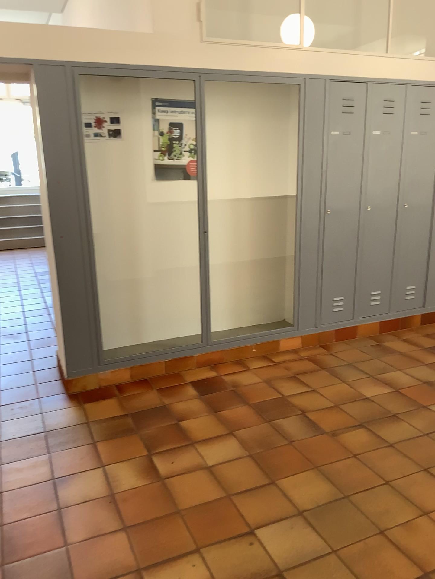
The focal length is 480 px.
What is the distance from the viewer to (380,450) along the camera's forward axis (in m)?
2.69

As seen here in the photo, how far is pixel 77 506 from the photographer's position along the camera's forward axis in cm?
229

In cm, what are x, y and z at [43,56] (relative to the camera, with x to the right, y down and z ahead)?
(-103, -135, 288)

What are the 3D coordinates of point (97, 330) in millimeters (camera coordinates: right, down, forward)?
(-868, 344, 3516)

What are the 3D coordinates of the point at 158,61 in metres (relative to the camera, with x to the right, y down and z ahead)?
(-0.38, -1.44, 3.13)

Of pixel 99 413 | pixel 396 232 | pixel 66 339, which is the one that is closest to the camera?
pixel 99 413

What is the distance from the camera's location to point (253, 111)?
3.93 meters

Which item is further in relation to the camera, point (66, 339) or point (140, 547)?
point (66, 339)

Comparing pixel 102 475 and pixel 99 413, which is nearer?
pixel 102 475

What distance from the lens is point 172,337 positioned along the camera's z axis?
4.08m

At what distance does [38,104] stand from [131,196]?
97cm

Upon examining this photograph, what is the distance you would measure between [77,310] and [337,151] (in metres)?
2.38

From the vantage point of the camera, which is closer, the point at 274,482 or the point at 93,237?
the point at 274,482

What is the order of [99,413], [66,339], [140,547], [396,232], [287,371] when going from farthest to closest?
[396,232] > [287,371] > [66,339] > [99,413] > [140,547]

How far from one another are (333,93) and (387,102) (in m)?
0.54

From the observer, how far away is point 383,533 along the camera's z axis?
6.86 ft

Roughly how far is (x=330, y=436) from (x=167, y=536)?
1161 millimetres

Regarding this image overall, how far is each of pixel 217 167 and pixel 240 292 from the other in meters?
1.10

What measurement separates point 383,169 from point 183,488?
3079mm

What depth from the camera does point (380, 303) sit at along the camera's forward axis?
4.48 m

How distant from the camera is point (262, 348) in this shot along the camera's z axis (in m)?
4.10

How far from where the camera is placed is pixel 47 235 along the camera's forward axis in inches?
126

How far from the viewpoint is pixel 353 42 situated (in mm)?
4172
